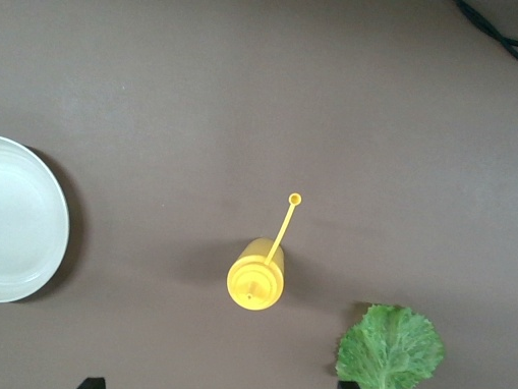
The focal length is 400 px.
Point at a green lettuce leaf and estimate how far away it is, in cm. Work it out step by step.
Pixel: (392, 350)
Endpoints: (352, 327), (416, 382)
Span in the image = √((416 - 352)² + (382 - 327)²) = 84 px
Actual span ≈ 10.0 cm
Depth = focal length · actual span / span in the image = 400 · 10.0 / 84 = 47.6 cm
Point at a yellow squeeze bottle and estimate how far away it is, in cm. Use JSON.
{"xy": [255, 277], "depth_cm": 31.6}
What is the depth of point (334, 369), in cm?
48.0
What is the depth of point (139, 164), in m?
0.465
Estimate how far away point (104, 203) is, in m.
0.475
